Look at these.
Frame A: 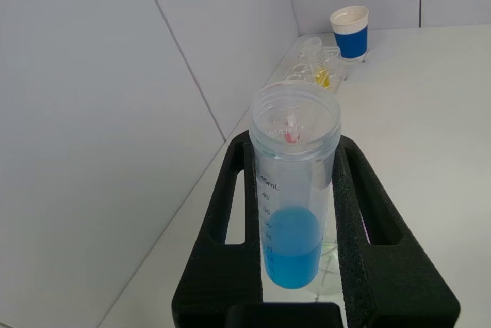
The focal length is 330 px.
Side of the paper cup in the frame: right.
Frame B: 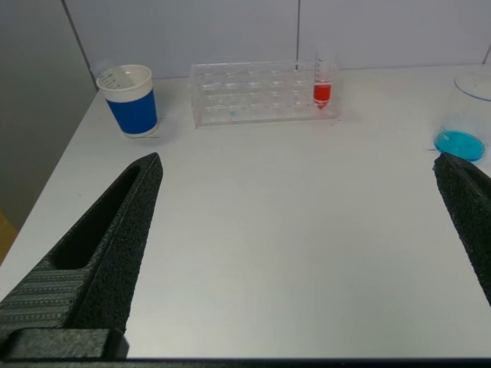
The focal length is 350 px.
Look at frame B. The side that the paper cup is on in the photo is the left.
